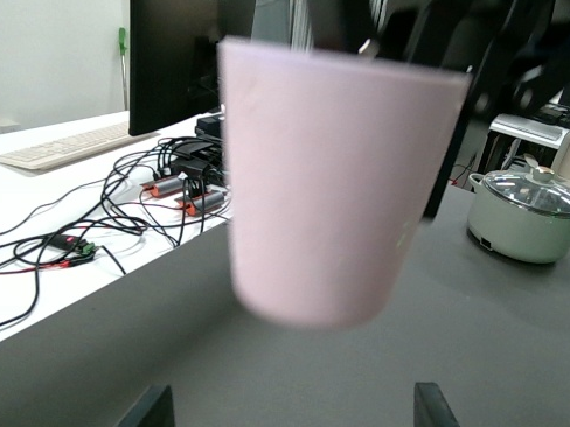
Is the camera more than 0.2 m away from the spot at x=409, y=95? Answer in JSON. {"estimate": false}
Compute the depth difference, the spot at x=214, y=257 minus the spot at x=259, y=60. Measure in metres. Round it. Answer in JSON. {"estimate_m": 0.73}
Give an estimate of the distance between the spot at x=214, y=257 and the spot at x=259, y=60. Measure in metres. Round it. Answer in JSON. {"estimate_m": 0.76}
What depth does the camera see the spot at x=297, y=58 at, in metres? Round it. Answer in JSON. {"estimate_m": 0.12}
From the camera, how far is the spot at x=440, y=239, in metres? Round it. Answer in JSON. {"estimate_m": 1.03}
